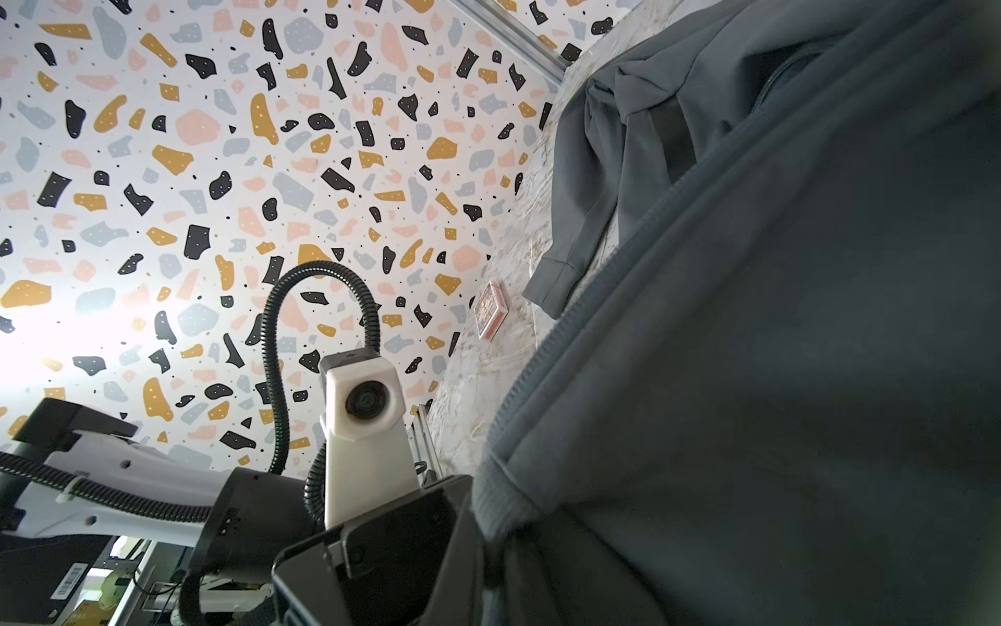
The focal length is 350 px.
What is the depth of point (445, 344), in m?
0.759
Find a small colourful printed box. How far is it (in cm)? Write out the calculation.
Position in the image: (491, 307)
Opposite edges: (478, 334), (500, 290)
Apparent size = sqrt((500 - 478)^2 + (334 - 290)^2) = 49 px
True size: about 7.3 cm
Distance from the camera = focal length * true size / apparent size = 350 * 7.3 / 49 = 52.1 cm
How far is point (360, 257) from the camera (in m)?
0.688
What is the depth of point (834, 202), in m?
0.072
